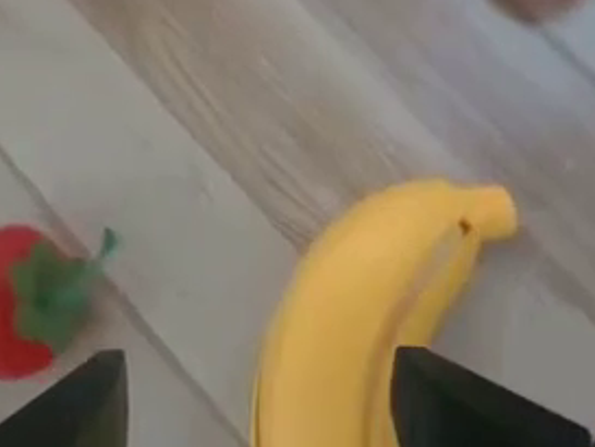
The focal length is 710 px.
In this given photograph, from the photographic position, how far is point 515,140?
0.176 meters

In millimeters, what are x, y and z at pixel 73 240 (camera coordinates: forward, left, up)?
(194, 64, -5)

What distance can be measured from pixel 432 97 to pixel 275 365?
7.6 centimetres

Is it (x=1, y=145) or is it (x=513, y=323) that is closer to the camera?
(x=513, y=323)

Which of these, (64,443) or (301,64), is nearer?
(64,443)

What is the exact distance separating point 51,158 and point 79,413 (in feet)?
0.437

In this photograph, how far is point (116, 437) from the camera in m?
0.089

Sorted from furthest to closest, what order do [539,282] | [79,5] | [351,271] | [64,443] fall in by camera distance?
[79,5], [539,282], [351,271], [64,443]

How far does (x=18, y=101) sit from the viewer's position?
199 millimetres

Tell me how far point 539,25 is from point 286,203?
0.072m

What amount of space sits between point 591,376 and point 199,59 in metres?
0.123

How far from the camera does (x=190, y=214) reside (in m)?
0.189

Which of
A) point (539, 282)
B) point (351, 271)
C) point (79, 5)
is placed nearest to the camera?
point (351, 271)

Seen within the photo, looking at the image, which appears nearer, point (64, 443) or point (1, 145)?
point (64, 443)

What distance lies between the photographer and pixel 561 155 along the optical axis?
0.571 feet

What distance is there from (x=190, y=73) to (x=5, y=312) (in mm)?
79

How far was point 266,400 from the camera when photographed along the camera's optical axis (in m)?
0.152

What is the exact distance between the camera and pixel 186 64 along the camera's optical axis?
19.0 cm

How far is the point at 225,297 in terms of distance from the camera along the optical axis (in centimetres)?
18.6

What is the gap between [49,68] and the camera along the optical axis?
0.197 metres

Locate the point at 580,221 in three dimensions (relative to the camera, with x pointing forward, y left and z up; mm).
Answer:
(173, -64, 0)

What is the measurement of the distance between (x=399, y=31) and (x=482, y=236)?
5.5 centimetres

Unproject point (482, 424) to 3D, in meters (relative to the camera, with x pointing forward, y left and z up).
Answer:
(0.080, -0.020, -0.022)
